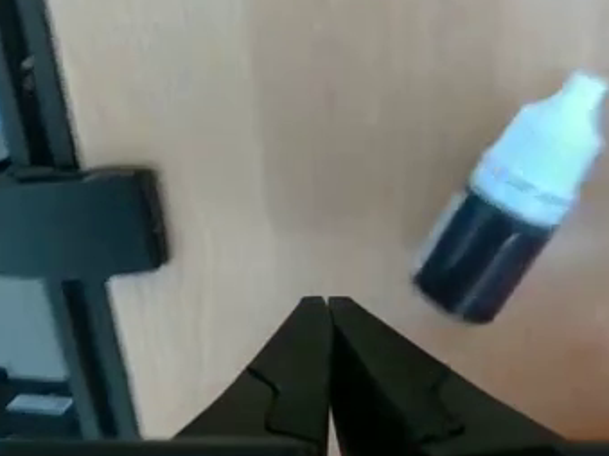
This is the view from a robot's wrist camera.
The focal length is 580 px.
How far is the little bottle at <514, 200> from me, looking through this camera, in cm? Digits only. 10.2
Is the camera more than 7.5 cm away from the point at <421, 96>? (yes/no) Yes.
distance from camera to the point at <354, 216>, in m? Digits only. 0.127
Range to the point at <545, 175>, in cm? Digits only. 10.1
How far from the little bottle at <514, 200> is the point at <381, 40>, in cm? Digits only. 3.9
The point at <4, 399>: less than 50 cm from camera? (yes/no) Yes.
